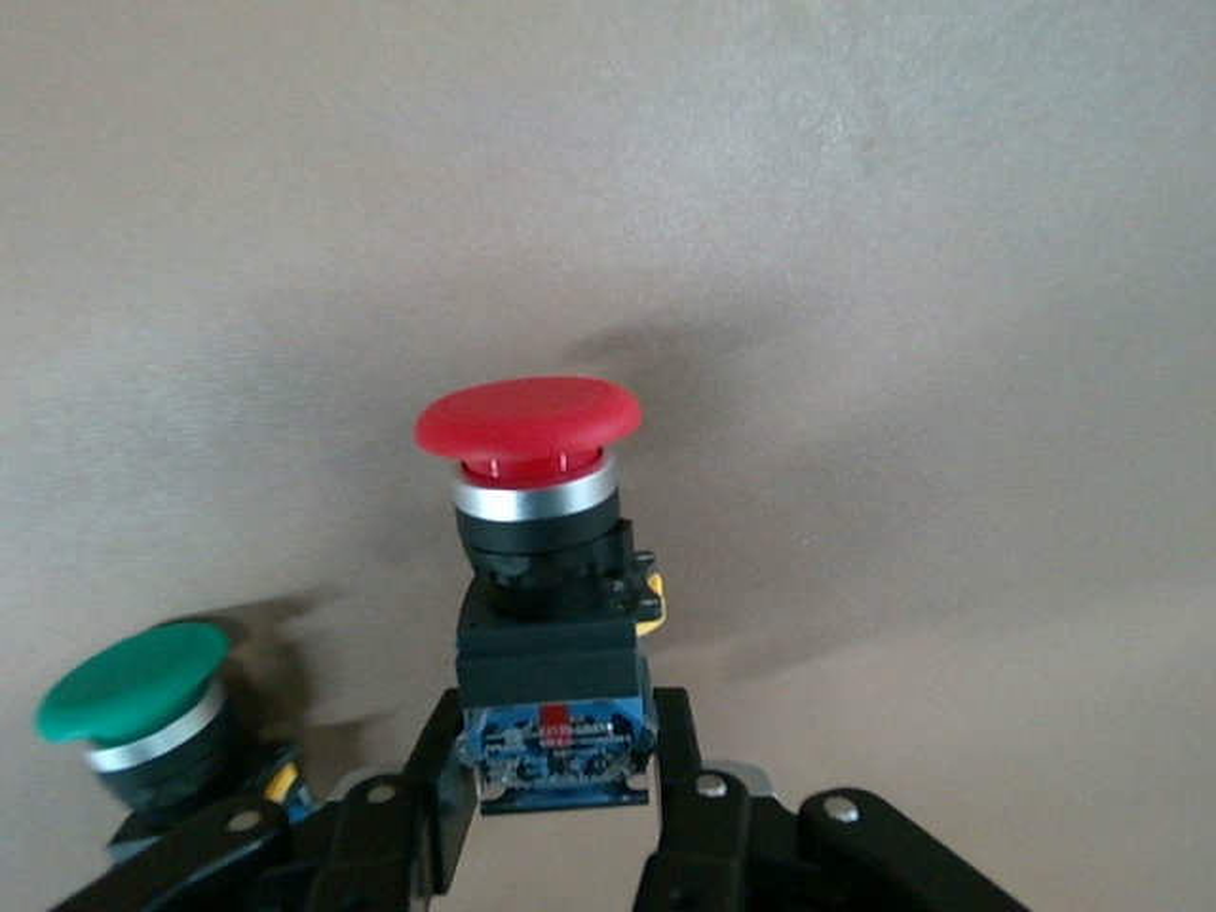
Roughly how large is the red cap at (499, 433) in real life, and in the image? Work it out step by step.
Real size ≈ 4.1 cm
Opposite edges: (418, 445), (640, 413)
Apparent size = √((640 − 418)² + (445 − 413)²) = 224 px
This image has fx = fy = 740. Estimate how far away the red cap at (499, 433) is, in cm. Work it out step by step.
Distance = focal length × real size / apparent size = 740 × 4.1 / 224 = 13.5 cm
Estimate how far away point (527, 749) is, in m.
0.14
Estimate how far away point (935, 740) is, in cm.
18.9
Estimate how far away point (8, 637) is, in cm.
18.6
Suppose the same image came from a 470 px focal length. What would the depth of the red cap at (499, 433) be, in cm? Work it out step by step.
Distance = focal length × real size / apparent size = 470 × 4.1 / 224 = 8.6 cm
